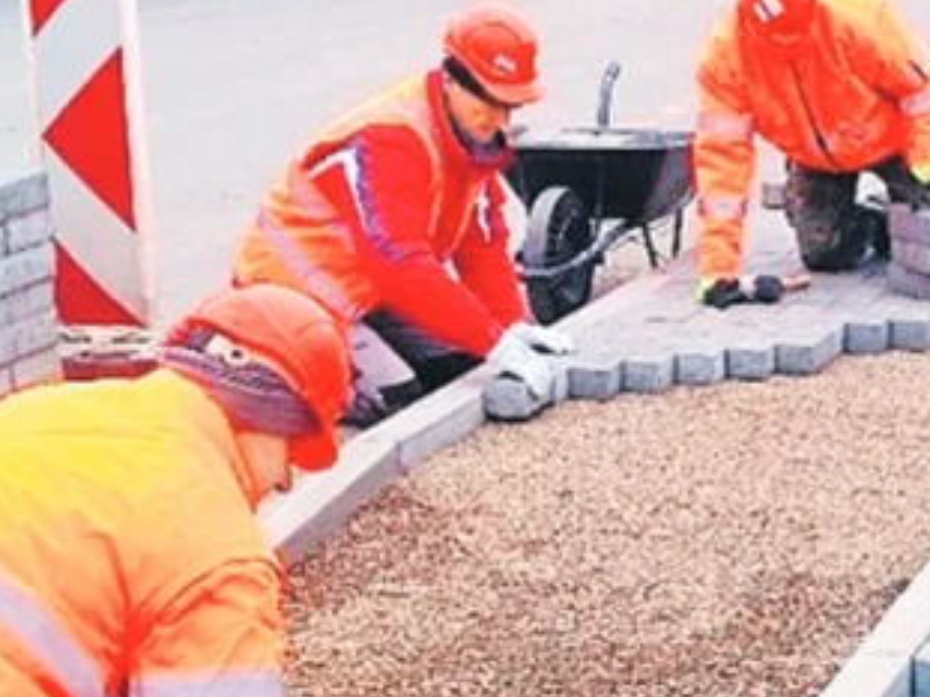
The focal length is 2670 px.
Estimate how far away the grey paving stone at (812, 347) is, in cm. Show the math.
Edge pixels: (775, 350), (841, 350)
True size ≈ 19.0 cm
Size in the image = 841 - 775 = 66 px
Depth = focal length * true size / size in the image = 2670 * 19.0 / 66 = 768.6 cm
